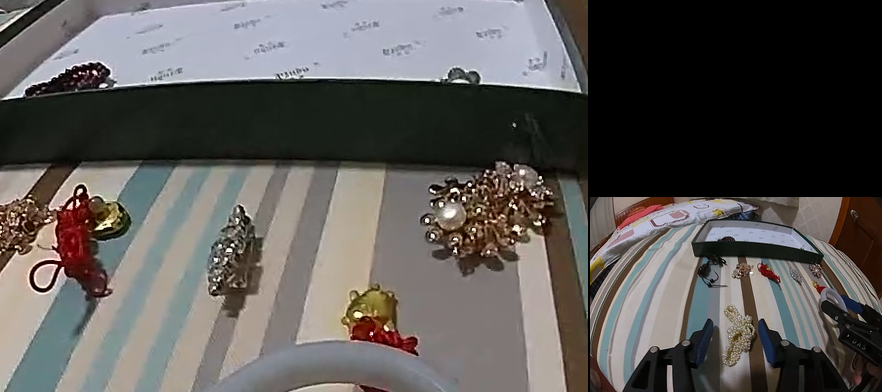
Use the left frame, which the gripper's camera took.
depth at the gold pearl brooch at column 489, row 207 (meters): 0.188
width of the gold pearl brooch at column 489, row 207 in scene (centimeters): 3.0
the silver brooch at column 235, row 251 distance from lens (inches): 7.4
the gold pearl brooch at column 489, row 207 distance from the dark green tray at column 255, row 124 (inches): 3.7
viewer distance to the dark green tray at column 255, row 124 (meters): 0.223
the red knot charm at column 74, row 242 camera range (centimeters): 19.1
